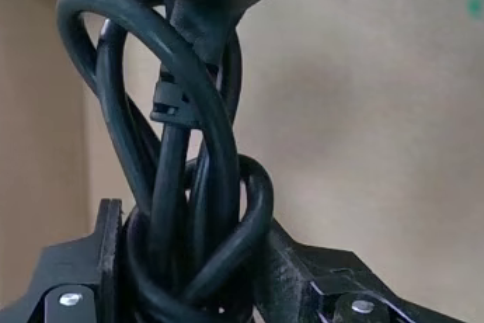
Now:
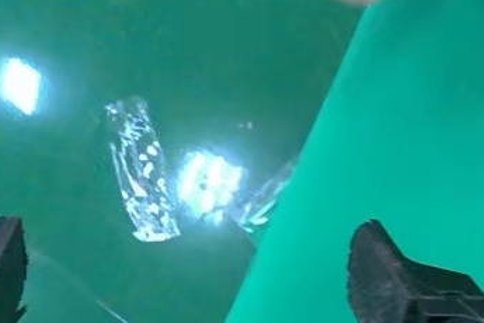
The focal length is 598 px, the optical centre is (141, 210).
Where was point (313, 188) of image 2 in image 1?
out of view
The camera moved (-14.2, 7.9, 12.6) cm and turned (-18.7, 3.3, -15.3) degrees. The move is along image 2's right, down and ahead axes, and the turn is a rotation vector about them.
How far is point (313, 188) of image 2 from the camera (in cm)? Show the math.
Match in image 1: out of view, so can't triangulate
Depth ~ 24.9 cm
